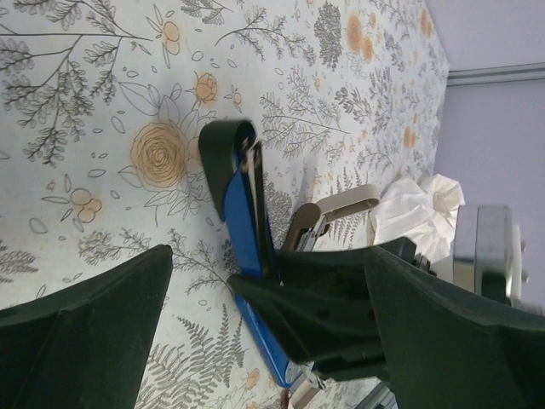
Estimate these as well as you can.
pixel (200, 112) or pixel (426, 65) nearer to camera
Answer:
The closer one is pixel (200, 112).
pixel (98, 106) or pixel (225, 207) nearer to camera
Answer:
The closer one is pixel (98, 106).
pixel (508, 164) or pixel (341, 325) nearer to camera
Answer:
The closer one is pixel (341, 325).
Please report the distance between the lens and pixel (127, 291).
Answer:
0.104 meters or so.
